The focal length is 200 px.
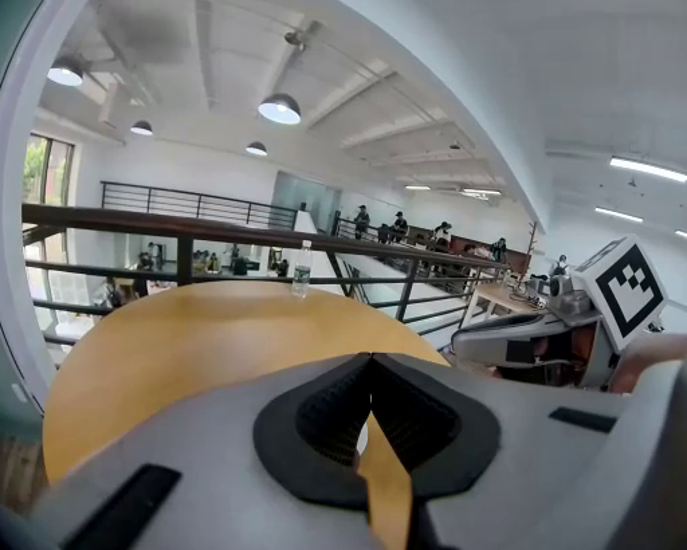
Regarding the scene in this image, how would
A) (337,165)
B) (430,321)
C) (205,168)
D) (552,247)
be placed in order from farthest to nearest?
1. (337,165)
2. (205,168)
3. (552,247)
4. (430,321)

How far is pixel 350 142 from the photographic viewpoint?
243.47 inches

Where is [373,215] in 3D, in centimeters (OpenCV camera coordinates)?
(115.6, -232.6, 755.6)

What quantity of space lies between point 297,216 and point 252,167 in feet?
7.771

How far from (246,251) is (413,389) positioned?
6878 millimetres

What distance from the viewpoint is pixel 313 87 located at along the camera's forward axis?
3.791 meters

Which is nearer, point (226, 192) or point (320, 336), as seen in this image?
point (320, 336)

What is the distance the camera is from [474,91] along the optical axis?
47.11 inches

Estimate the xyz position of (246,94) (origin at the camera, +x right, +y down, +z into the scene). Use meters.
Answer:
(-2.797, -4.745, 4.006)

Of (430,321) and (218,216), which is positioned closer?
(430,321)

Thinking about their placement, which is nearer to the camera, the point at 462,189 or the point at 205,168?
the point at 205,168

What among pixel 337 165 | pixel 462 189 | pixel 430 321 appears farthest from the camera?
pixel 337 165

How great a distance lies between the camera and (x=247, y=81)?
342.6cm

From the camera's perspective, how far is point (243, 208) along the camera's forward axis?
6546 mm

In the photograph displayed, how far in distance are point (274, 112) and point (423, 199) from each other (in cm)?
658.6

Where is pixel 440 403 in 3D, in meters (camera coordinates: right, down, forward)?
(0.033, 0.047, 0.062)

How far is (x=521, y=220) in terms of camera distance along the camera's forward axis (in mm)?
5096

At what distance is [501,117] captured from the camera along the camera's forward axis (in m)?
1.521

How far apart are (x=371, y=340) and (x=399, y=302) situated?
0.973 meters

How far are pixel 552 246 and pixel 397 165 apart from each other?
5.979m

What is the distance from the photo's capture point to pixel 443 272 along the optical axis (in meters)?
4.642

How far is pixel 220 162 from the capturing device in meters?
5.565

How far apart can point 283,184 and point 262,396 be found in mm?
7893
